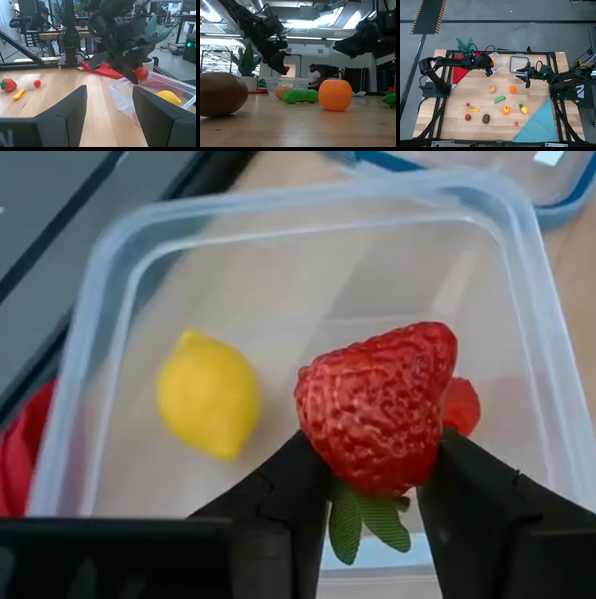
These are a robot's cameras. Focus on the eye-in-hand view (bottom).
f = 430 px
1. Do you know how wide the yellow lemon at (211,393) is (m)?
I'd estimate 0.043m.
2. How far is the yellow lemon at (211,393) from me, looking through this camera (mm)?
Somewhere near 168mm.
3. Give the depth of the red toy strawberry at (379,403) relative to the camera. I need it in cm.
It's about 7.3cm away.
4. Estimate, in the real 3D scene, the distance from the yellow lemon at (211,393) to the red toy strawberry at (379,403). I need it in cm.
Around 11.0cm, point to point.
